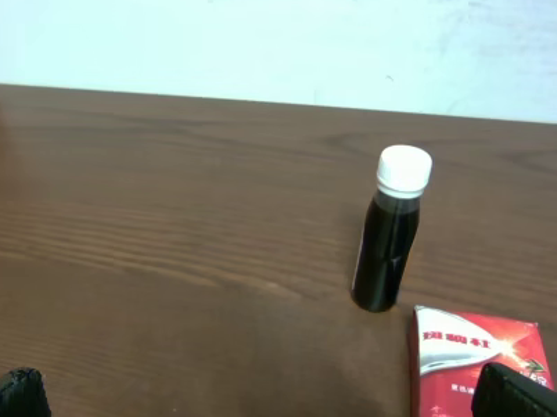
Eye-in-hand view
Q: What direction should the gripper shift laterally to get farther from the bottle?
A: left
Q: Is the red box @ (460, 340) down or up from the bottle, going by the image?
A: down
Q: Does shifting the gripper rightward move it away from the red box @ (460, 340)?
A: nope
